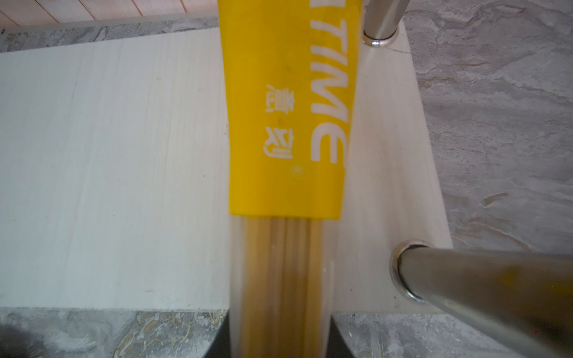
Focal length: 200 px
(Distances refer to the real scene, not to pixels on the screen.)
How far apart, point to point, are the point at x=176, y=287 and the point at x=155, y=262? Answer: Approximately 21 mm.
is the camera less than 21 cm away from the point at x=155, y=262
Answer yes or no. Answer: Yes.
